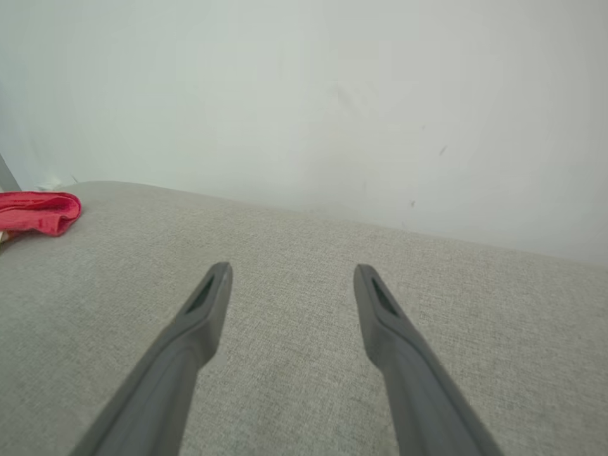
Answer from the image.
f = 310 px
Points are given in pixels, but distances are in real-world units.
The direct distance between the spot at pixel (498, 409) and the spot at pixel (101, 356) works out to 0.22 meters.
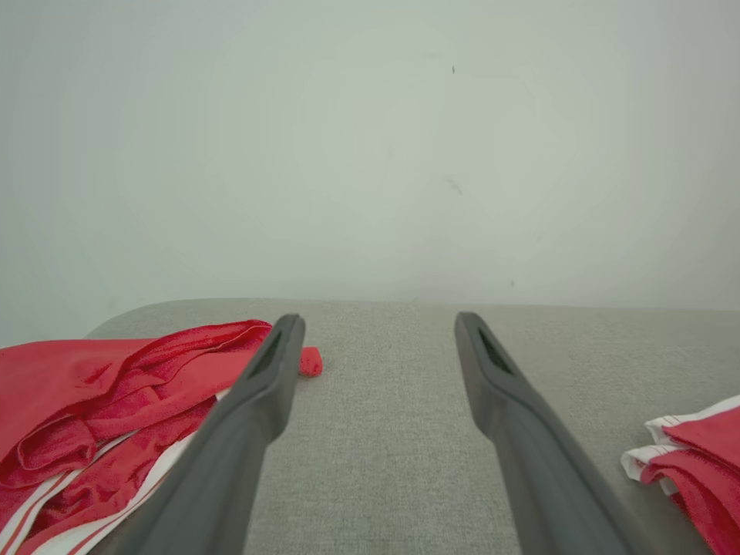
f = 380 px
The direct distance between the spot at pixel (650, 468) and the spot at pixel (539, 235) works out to 0.50 meters.
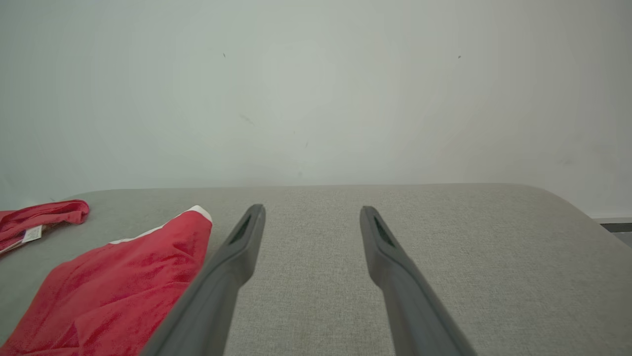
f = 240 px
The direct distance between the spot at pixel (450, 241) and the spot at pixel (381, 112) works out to 0.42 meters.
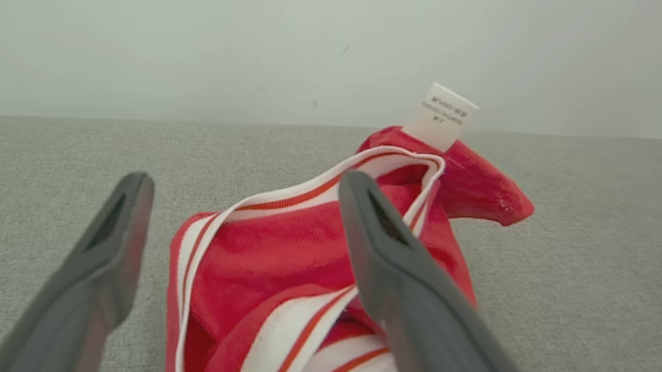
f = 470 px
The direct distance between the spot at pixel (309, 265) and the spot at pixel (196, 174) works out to 0.19 meters.
